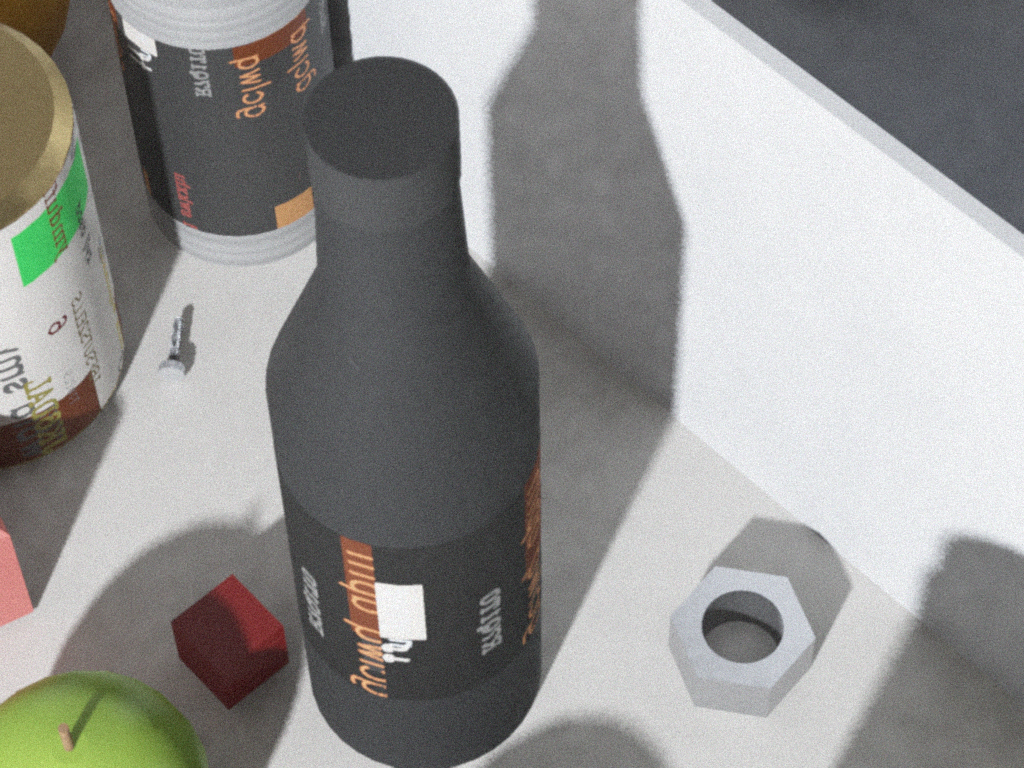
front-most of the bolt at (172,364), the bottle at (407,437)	bottle
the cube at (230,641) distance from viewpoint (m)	0.745
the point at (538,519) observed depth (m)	0.688
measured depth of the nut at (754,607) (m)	0.761
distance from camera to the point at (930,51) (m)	0.865
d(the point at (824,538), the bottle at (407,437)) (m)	0.193
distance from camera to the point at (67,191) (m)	0.727
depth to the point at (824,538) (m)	0.780
